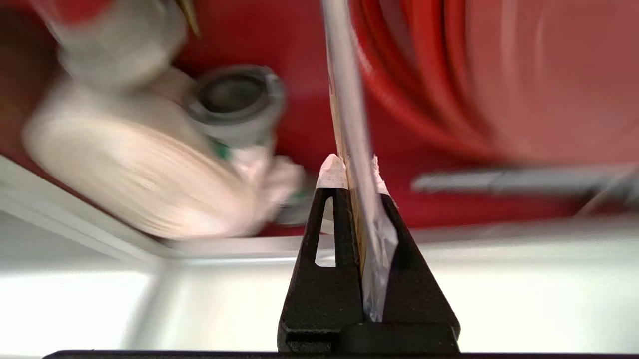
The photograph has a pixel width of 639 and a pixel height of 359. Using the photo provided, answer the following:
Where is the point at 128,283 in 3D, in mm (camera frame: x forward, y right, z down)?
(561, -336, 179)

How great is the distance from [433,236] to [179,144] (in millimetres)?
355

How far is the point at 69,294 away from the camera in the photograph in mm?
581

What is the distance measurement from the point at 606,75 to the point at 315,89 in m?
0.28

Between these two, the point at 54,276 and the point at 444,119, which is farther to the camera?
the point at 54,276

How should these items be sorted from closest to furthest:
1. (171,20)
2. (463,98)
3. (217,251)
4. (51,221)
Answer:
1. (463,98)
2. (171,20)
3. (51,221)
4. (217,251)

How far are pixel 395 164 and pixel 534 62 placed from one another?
323mm

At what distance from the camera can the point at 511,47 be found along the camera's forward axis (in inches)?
6.96

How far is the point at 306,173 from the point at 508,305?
1.125 feet

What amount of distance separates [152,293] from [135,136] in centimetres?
28.5

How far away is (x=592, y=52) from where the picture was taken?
0.566 feet

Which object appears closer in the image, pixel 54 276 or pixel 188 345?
pixel 188 345

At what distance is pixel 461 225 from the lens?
1.577 feet

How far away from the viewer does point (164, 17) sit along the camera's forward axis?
0.26 meters

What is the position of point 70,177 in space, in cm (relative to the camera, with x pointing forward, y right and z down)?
(34.4, -26.9, -0.3)

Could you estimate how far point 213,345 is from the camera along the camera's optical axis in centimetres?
43.4

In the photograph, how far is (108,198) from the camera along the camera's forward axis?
38.7cm

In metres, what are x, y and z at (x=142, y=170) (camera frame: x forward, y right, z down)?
(0.346, -0.192, -0.011)

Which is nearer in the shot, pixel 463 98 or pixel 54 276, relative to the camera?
pixel 463 98

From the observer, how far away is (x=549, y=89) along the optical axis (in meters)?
0.19

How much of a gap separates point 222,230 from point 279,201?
92 mm

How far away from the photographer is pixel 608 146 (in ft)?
0.75

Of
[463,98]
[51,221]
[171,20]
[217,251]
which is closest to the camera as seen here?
[463,98]
